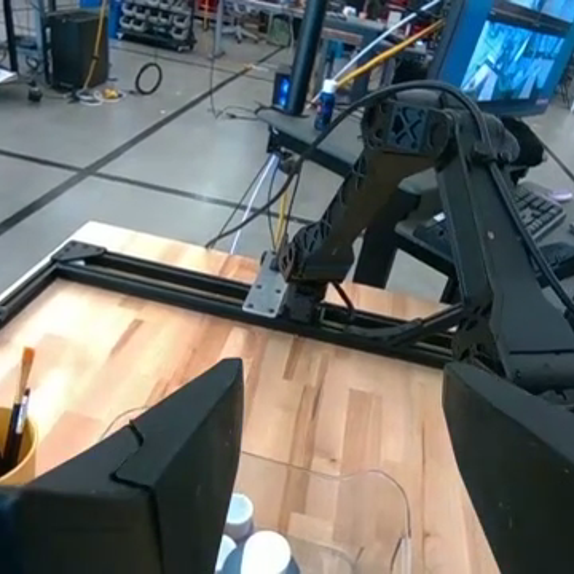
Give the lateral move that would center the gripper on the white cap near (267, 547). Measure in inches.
About 1.1 in to the left.
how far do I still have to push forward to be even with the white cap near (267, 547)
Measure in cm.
Still 13.3 cm.
